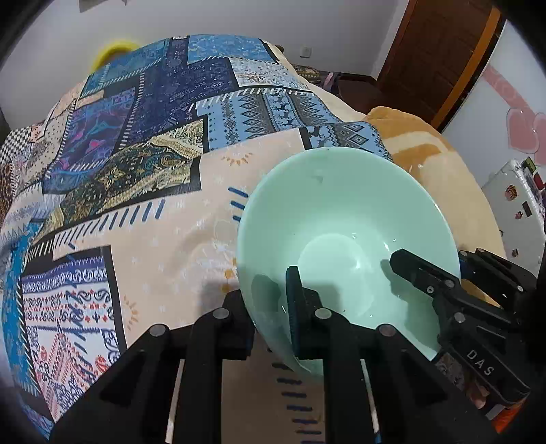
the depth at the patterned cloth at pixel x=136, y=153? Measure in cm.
The patterned cloth at pixel x=136, y=153 sits about 21.7 cm away.

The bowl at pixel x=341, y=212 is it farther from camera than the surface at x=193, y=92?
nope

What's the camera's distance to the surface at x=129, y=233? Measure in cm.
I'd say 12.1 cm.

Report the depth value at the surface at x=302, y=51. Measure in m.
About 1.170 m from the camera.

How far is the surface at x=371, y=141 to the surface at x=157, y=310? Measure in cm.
Around 23.2 cm, point to point.

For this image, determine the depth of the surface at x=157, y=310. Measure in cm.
Approximately 10.8 cm.

